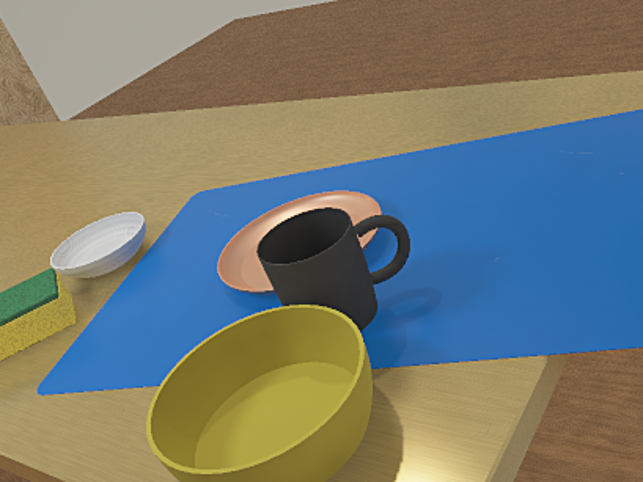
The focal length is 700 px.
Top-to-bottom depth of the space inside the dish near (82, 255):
22 mm
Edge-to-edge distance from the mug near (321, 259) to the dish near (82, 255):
255 mm
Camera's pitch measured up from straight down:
62 degrees
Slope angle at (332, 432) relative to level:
85 degrees
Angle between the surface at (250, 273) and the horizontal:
1 degree
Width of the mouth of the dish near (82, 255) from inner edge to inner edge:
101 mm
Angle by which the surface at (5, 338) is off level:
89 degrees
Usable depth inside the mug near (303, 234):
74 mm
